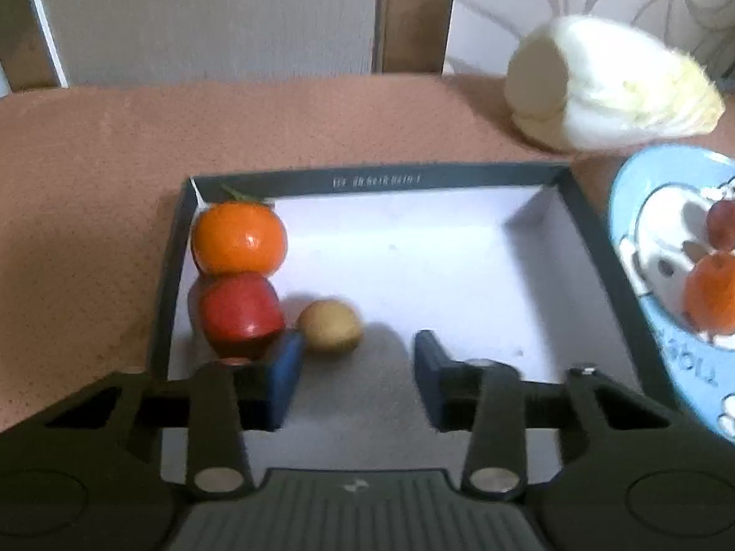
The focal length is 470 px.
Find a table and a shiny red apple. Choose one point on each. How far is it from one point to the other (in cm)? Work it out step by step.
Table: at (46, 214), depth ~ 21.7 cm
Shiny red apple: at (241, 313), depth ~ 15.5 cm
Offset in the image plane ~ 13.8 cm
Depth offset = 21.7 - 15.5 = 6.2 cm
Total distance = sqrt(offset in the image plane**2 + depth offset**2) = sqrt(13.8**2 + 6.2**2) = 15.1 cm
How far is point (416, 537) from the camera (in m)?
0.050
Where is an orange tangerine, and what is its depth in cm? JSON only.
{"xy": [719, 292], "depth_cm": 16.2}
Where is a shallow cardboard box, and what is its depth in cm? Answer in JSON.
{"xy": [576, 214], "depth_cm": 18.9}
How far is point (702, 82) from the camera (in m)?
0.252
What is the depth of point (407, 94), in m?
0.294
